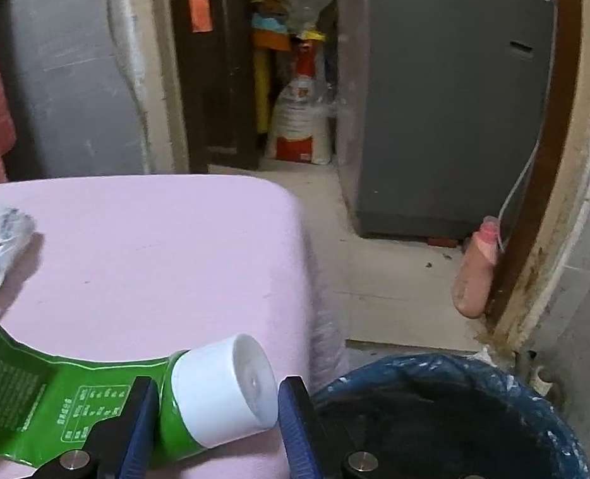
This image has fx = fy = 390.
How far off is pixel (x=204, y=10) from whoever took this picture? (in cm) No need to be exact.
113
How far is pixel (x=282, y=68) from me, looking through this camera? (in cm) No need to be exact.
140
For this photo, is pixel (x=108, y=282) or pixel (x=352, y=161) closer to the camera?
pixel (x=108, y=282)
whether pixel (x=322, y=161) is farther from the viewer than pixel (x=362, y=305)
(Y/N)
Y.
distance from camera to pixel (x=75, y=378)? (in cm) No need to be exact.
12
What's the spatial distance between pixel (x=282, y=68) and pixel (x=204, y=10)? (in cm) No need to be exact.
38
